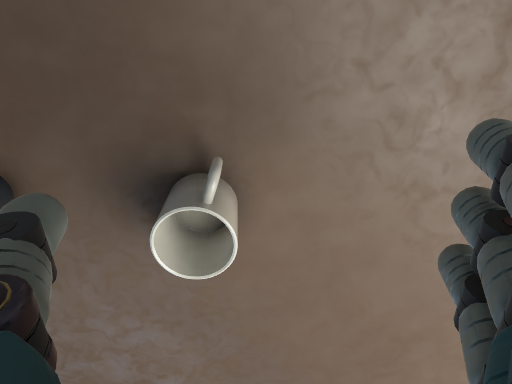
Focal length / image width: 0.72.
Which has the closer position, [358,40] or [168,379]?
[358,40]

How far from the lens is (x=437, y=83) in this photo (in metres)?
0.405

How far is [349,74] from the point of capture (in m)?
0.399

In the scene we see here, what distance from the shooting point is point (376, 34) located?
38.2 cm

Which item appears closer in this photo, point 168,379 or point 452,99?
point 452,99

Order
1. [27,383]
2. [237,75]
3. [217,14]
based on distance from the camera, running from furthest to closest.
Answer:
[237,75] > [217,14] > [27,383]

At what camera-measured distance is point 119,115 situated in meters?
0.414

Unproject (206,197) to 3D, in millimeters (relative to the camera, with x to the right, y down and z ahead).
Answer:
(-49, 5, 373)

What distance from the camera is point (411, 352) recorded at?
59.2cm

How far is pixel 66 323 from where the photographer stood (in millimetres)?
551

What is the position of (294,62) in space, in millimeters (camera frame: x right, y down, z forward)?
(40, -136, 393)

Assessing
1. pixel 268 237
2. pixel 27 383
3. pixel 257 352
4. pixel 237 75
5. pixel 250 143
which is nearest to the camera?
pixel 27 383

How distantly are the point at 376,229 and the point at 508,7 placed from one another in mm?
276

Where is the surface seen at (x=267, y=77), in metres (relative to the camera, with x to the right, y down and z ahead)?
(0.012, -0.122, 0.399)

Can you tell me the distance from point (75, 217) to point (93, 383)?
0.316 metres

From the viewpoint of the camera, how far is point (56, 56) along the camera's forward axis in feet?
1.266

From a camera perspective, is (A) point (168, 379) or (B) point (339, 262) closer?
(B) point (339, 262)

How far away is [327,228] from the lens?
1.592ft

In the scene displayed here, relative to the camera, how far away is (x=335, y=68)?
396 millimetres

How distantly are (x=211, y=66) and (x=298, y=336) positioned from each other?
411 millimetres

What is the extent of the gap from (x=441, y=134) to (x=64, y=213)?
0.399 meters

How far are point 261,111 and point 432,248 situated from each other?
29.7cm

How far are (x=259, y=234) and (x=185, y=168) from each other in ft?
0.423
